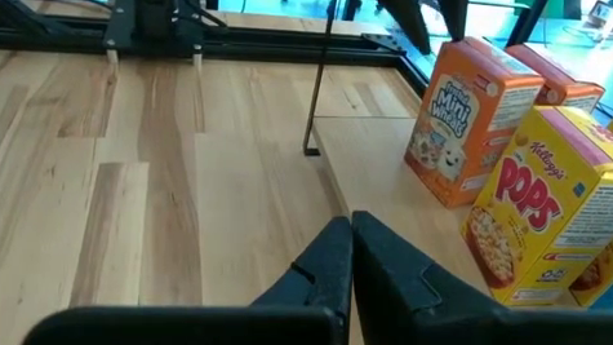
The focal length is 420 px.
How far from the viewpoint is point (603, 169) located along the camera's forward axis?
0.22 meters

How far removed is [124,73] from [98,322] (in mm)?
555

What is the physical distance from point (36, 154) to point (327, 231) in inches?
15.69

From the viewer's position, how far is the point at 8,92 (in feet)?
1.50

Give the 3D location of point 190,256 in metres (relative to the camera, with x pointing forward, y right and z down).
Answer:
(0.337, -0.093, 0.067)

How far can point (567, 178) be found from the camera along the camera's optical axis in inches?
9.24

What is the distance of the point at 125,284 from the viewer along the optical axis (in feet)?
1.02

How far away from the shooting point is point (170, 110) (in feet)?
1.58

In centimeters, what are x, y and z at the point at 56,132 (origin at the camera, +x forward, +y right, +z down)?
(42.2, -25.3, -4.1)

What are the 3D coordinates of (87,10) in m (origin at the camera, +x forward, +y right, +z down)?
(0.633, -0.337, -0.248)

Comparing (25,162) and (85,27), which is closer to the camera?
(25,162)

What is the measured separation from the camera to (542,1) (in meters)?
2.79

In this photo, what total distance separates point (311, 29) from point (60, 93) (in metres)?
0.40

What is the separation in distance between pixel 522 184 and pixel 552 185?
2.6 centimetres

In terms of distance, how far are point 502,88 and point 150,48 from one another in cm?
44.1

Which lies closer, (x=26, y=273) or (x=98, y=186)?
(x=26, y=273)

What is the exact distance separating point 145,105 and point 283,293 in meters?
0.47

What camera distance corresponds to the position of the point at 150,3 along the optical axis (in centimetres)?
52.5

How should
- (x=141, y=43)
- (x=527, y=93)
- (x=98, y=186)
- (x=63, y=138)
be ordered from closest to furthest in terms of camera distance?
(x=527, y=93) → (x=98, y=186) → (x=63, y=138) → (x=141, y=43)

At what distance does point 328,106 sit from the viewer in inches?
21.57

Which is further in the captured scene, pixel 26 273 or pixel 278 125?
pixel 278 125

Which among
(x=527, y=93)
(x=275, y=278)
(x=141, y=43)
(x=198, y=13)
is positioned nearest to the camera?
(x=527, y=93)

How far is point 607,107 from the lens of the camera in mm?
2663
